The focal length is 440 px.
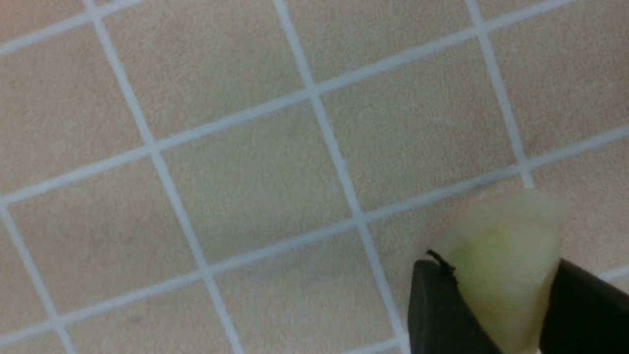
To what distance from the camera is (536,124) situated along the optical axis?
0.129 metres

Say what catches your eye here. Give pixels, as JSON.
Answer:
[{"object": "pale green dumpling", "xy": [501, 256]}]

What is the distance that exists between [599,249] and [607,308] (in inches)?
1.90

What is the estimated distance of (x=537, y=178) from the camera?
0.131 m

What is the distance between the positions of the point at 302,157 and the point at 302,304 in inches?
1.78

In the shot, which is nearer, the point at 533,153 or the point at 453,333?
the point at 453,333

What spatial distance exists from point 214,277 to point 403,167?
0.066 m

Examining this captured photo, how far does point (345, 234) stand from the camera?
0.133m

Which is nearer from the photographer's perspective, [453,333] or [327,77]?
[453,333]

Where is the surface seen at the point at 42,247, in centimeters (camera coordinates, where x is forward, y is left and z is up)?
(13.3, 8.2, -1.9)

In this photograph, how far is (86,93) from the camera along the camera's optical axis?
128 mm

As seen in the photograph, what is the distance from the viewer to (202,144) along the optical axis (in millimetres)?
130

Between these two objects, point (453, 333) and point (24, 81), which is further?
point (24, 81)

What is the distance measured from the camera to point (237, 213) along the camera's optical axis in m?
0.132

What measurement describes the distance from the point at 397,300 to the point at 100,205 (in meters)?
0.093

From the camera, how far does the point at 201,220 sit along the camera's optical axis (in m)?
0.132

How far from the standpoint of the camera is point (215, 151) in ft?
0.426

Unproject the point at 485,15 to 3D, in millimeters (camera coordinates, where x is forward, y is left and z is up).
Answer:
(125, -47, 47)
